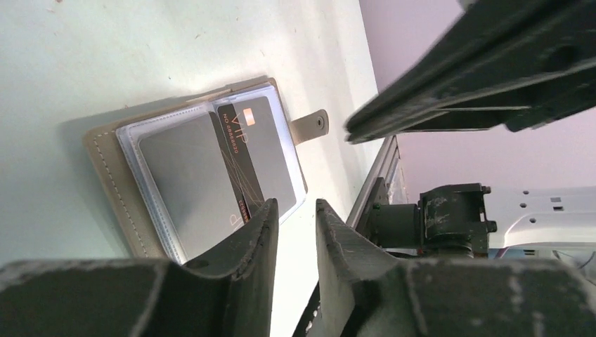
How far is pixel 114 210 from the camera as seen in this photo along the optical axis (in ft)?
0.420

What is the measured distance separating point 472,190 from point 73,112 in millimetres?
396

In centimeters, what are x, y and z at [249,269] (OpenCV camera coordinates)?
(-1.1, 2.2, 6.6)

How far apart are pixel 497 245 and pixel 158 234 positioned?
0.358 meters

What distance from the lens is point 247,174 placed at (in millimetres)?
193

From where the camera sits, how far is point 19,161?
0.103m

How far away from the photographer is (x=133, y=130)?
13.0 cm

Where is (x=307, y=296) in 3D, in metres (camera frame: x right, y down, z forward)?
(0.007, 0.113, 0.268)

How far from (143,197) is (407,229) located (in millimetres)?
346

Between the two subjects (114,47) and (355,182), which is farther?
(355,182)

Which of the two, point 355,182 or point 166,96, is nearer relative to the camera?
point 166,96

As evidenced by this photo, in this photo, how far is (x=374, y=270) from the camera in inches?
1.52

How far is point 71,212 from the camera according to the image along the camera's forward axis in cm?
11.4

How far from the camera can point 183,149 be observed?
151 mm

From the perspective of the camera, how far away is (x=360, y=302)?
4.8 cm

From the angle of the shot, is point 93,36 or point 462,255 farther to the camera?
point 462,255

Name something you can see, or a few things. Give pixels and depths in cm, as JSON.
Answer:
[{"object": "black VIP card", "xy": [235, 151], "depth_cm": 18.5}]

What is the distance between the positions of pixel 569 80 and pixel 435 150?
1.944 feet
